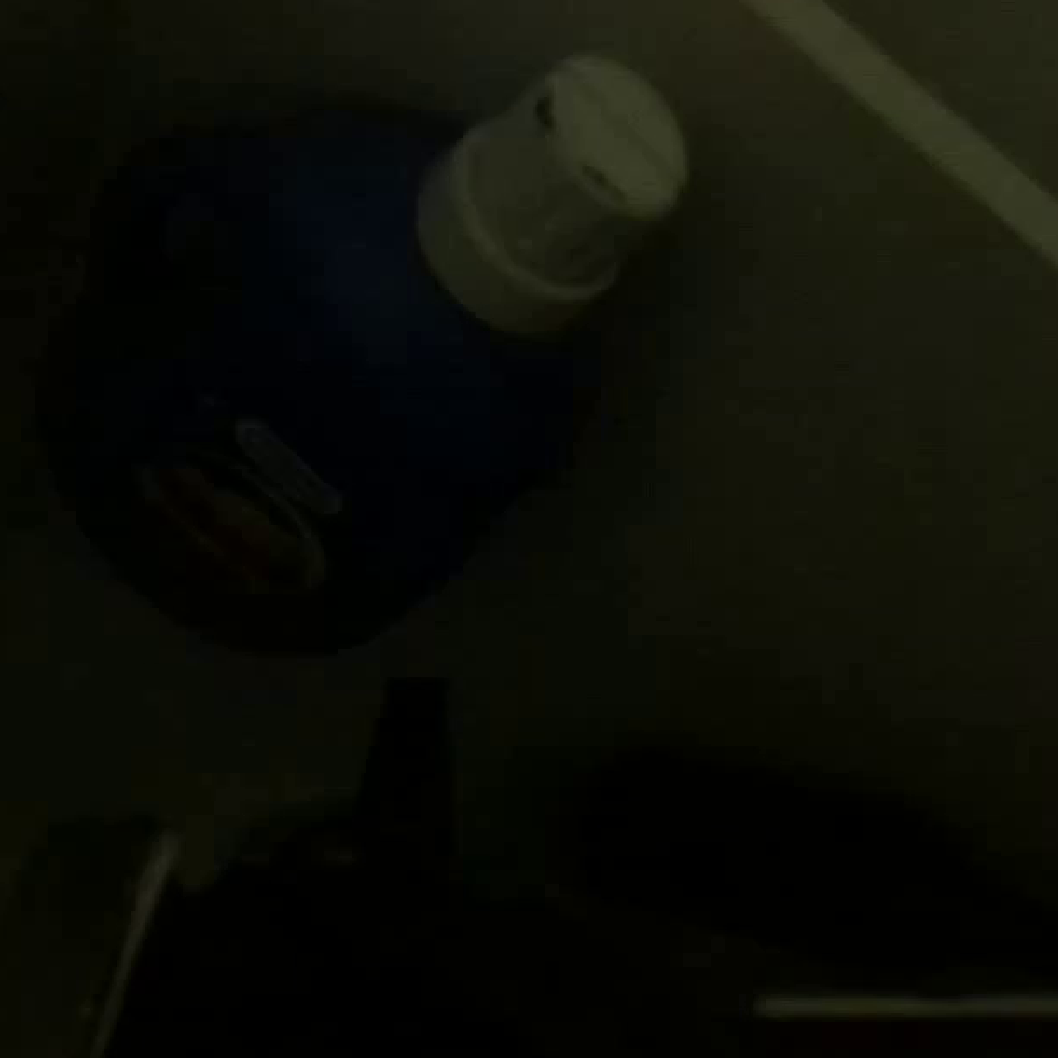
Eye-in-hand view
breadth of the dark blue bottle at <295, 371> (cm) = 7.8
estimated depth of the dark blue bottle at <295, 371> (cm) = 16.4
